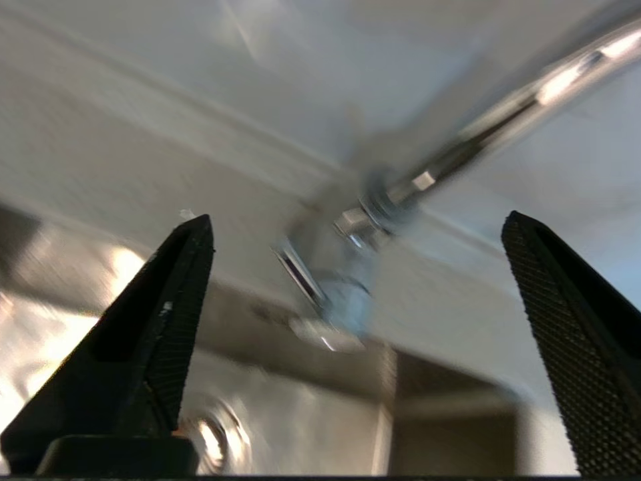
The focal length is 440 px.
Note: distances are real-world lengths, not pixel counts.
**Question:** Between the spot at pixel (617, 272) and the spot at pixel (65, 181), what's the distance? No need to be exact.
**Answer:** 471 mm

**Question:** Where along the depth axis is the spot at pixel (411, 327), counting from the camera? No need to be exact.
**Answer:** 408 mm

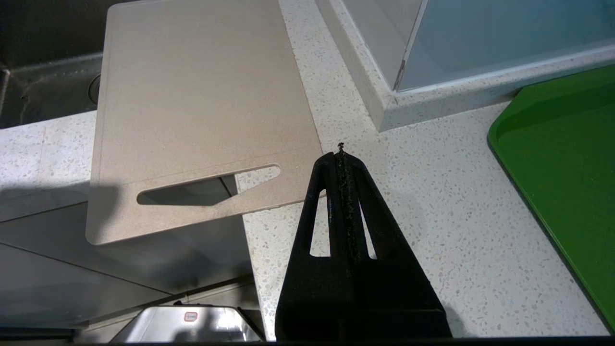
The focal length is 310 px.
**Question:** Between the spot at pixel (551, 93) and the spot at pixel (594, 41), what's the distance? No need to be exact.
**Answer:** 70 mm

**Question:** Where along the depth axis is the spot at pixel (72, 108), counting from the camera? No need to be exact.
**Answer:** 645 mm

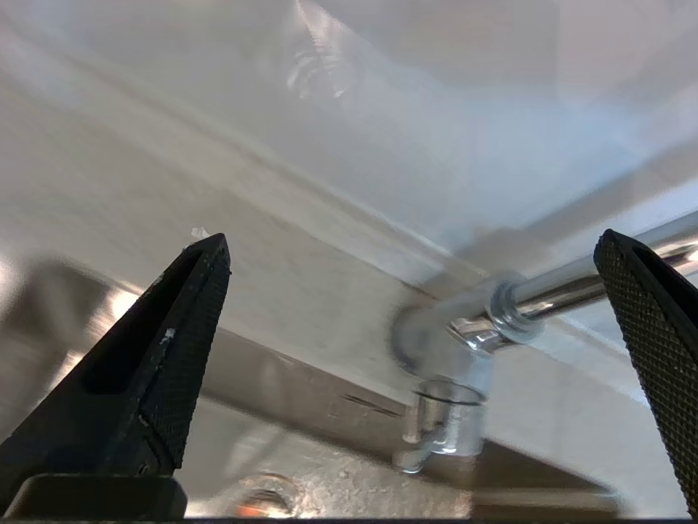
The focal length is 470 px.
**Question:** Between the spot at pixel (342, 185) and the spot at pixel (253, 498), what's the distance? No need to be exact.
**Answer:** 355 mm

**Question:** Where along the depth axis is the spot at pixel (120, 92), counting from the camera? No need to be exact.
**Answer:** 279 mm

